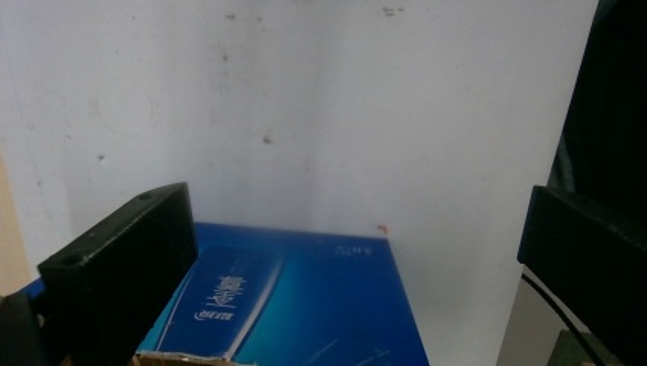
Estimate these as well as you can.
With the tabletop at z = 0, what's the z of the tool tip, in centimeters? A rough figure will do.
18 centimeters.
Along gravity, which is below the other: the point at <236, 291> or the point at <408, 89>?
The point at <408, 89>.
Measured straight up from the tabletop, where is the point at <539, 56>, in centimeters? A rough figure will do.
0 centimeters.
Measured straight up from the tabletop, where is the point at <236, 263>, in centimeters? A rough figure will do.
7 centimeters.
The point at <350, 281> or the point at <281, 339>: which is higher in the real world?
The point at <281, 339>.
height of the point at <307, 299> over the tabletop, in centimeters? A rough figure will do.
11 centimeters.
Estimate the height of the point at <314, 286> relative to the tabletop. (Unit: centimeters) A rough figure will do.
9 centimeters.
